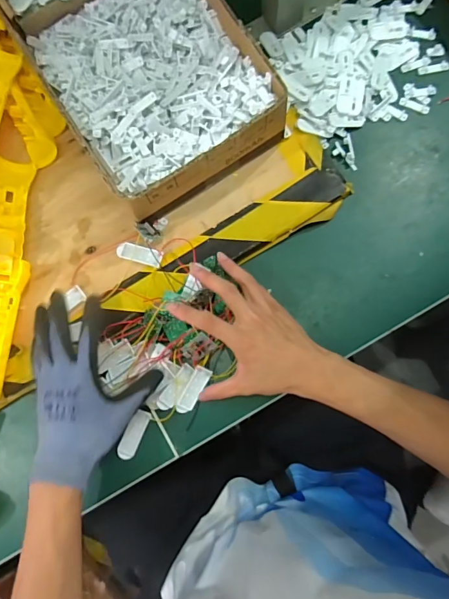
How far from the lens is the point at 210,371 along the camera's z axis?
1.510 feet

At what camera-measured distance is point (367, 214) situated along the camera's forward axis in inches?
19.43

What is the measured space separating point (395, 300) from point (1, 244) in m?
0.470

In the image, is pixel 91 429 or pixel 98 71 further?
pixel 98 71

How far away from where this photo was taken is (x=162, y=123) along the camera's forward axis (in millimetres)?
471

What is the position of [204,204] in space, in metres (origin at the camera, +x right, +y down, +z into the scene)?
(-0.025, -0.112, 0.490)

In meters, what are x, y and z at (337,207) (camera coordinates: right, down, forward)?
(0.134, -0.108, 0.490)

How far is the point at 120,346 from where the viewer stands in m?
0.460

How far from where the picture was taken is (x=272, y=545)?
0.376 meters

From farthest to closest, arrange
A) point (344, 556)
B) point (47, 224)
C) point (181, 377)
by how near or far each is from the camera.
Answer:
point (47, 224) > point (181, 377) > point (344, 556)

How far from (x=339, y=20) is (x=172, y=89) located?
0.239 m

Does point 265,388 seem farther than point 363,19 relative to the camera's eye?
No

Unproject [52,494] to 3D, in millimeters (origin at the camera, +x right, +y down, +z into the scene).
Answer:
(-164, 187, 370)

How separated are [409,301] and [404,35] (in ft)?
1.108

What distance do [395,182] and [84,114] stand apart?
36.9 cm

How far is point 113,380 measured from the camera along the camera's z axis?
18.02 inches

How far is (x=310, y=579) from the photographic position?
1.063ft

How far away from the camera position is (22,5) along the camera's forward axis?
487mm

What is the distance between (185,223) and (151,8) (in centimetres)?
24.7

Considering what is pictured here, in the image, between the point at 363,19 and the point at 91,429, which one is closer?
the point at 91,429

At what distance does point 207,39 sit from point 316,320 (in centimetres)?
35.1

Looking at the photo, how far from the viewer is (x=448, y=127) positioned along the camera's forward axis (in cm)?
50.0

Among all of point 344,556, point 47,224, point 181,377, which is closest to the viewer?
point 344,556
